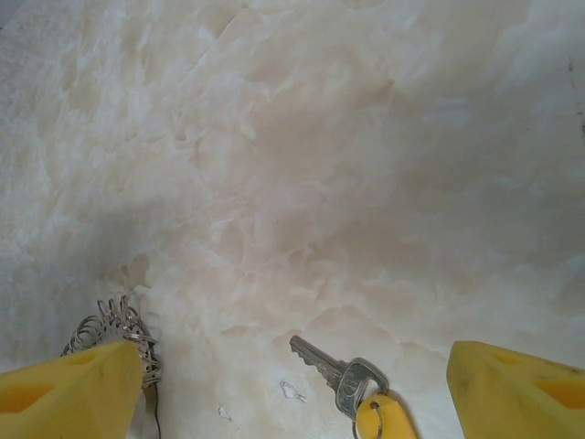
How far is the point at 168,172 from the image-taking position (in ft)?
0.874

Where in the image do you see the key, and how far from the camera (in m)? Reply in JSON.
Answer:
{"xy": [341, 370], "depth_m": 0.165}

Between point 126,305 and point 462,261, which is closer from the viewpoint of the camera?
point 462,261

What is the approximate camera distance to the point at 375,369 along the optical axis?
0.156m

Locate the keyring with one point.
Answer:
[114,331]

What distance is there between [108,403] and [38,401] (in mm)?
18

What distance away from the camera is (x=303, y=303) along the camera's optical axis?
0.598ft

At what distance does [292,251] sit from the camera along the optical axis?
19.0cm

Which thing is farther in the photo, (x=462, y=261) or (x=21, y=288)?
(x=21, y=288)

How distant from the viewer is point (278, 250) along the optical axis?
19.6 cm

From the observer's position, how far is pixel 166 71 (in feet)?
0.937

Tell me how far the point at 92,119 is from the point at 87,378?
13.94 inches

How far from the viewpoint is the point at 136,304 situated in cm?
27.1

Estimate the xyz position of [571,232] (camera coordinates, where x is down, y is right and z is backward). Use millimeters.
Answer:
(3, 95, -121)

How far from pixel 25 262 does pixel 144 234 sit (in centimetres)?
25.3

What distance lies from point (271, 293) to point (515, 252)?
117 millimetres

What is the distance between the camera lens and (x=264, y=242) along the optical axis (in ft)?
0.663

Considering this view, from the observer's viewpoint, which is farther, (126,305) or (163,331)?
(126,305)

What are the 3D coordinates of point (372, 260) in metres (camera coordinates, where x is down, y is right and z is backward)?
(0.017, 0.036, -0.163)
